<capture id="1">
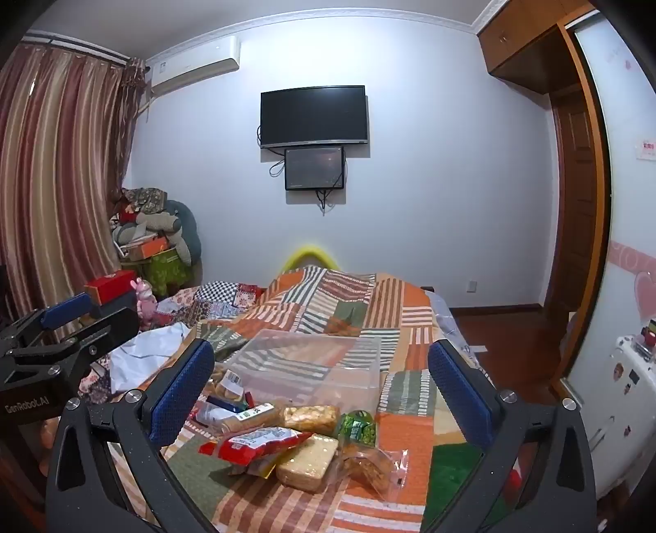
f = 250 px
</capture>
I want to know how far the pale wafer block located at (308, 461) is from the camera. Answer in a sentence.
The depth is 235 mm.

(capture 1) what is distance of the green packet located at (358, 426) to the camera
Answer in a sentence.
It's roughly 291 mm from the lens.

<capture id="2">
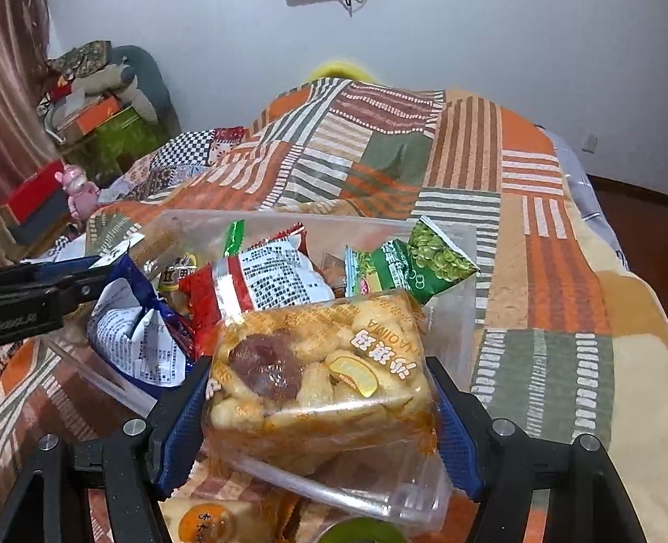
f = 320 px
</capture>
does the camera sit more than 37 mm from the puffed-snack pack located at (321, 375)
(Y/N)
Y

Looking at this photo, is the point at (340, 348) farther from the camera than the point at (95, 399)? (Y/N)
N

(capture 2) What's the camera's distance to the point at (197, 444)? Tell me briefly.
Somewhere near 80 mm.

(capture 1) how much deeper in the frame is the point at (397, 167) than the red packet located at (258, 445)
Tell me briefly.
Something like 1359 mm.

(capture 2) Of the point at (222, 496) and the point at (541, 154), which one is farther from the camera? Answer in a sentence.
That's the point at (541, 154).

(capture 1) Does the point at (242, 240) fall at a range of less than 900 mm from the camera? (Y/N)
N

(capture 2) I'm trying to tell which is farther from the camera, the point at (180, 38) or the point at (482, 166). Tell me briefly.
Looks like the point at (180, 38).

